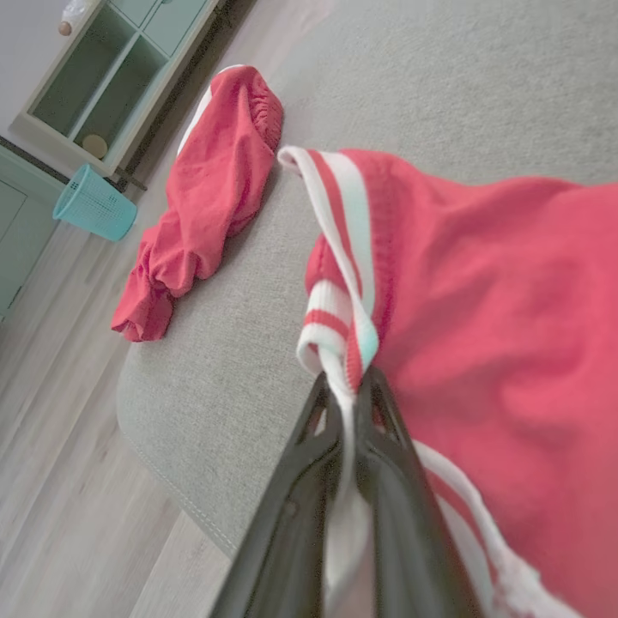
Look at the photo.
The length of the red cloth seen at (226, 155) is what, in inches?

9.3 inches

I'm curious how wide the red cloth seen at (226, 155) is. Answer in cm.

6.3 centimeters

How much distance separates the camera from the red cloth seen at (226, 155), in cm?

32.1 centimeters

